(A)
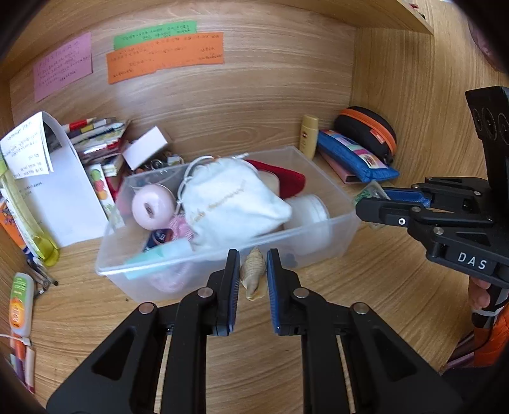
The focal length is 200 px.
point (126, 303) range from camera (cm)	17
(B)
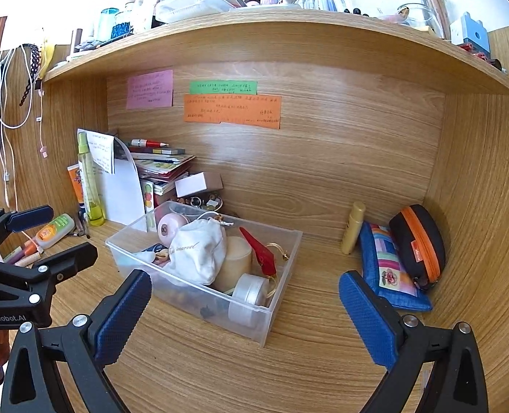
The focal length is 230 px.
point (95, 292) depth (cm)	27
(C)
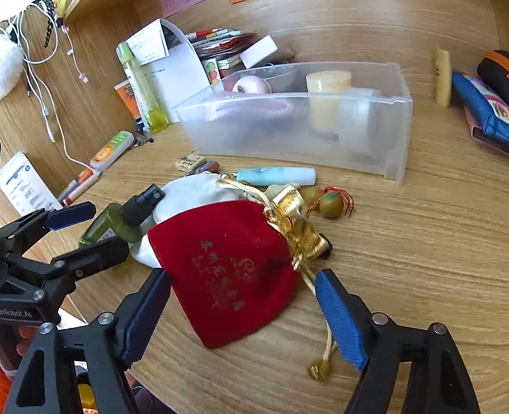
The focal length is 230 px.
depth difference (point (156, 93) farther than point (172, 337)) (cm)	29
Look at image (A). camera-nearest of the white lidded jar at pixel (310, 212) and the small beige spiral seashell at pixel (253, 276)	small beige spiral seashell
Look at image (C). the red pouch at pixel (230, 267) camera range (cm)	11
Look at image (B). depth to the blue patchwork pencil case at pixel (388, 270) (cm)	28
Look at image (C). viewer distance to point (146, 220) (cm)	17
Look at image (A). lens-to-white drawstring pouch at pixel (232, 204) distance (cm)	17
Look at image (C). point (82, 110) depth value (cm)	35
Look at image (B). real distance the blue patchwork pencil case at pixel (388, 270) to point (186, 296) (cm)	28
